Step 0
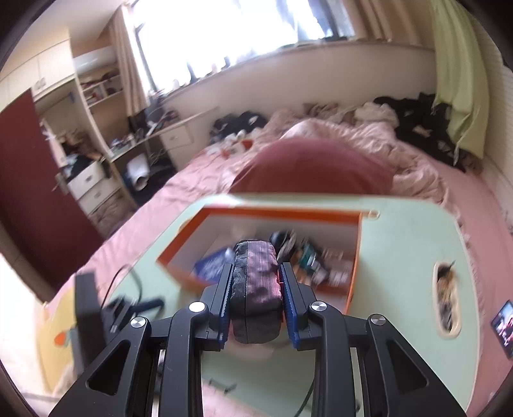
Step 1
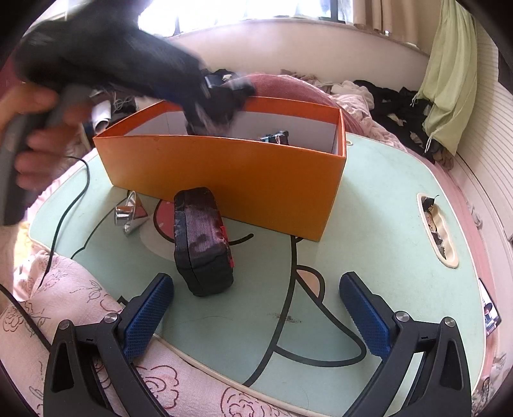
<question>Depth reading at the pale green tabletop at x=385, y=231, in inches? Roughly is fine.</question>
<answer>6 inches</answer>
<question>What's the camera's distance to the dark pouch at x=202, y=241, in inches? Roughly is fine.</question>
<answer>4 inches</answer>
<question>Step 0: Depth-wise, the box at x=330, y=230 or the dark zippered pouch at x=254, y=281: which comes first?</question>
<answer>the dark zippered pouch</answer>
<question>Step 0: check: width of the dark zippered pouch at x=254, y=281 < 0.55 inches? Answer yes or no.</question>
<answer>no</answer>
